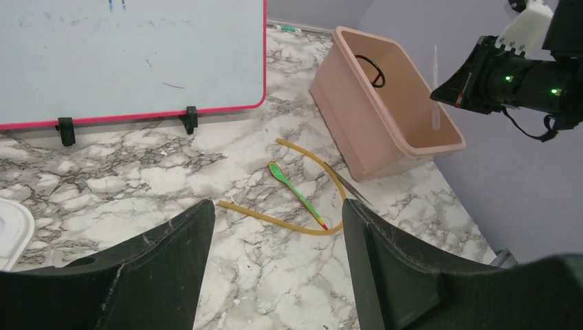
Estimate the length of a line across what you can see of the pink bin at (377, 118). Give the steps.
Real size ~ 23.3 cm
Edges: (326, 124), (422, 77)
Size in the image = sqrt((422 - 326)**2 + (124 - 77)**2) = 107 px
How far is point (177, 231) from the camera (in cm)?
9.9
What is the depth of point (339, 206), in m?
0.53
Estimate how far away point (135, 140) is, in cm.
40.5
